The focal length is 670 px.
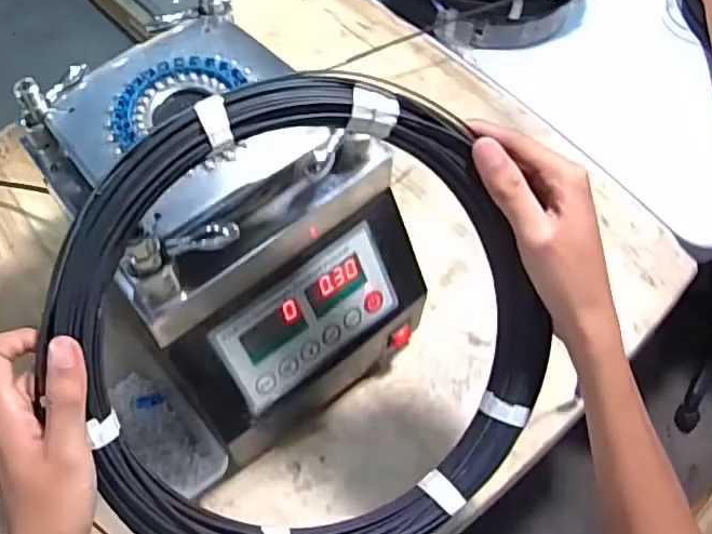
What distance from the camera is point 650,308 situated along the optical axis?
696mm

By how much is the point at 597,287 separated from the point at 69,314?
305mm

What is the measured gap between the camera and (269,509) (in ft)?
1.910

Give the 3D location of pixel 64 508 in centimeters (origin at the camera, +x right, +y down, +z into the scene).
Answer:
(-14.9, 13.3, 31.5)

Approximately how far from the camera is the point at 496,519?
1.259 m

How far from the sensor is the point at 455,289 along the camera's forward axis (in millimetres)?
702

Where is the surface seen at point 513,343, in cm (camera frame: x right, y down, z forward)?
(10.5, 5.0, 42.7)

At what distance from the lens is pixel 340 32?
88.7 centimetres

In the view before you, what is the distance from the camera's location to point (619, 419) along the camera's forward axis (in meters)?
0.376

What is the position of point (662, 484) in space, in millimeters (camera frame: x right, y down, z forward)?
(200, 135, 372)

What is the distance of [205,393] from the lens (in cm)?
48.7

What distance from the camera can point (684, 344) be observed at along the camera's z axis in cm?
138.7

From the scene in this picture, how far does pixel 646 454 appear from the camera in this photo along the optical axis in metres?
0.374

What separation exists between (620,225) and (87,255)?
61.8cm
